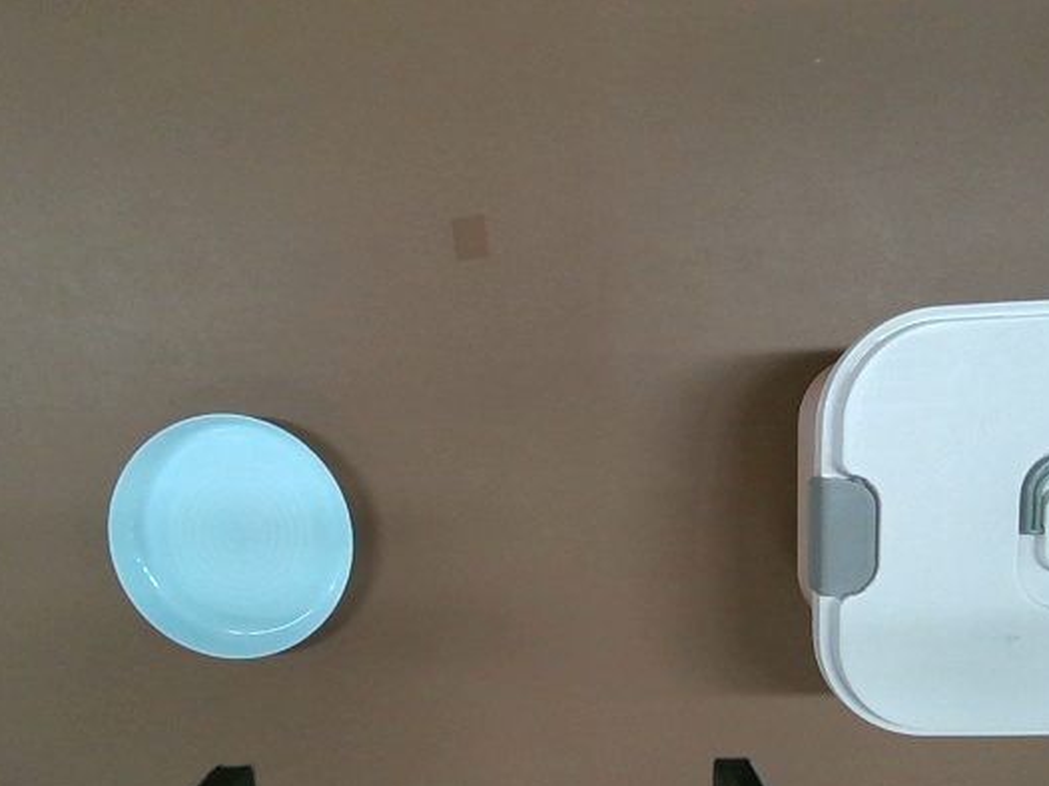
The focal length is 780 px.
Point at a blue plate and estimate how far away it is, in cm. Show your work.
Pixel: (228, 521)
Edge pixels: (230, 415), (230, 657)
Size in the image = 657 - 415 = 242 px
Physical size ≈ 18.4 cm
Distance from the camera = focal length × physical size / size in the image = 780 × 18.4 / 242 = 59.3 cm
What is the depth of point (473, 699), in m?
0.598
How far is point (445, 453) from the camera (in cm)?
57.2
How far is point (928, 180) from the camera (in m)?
0.526
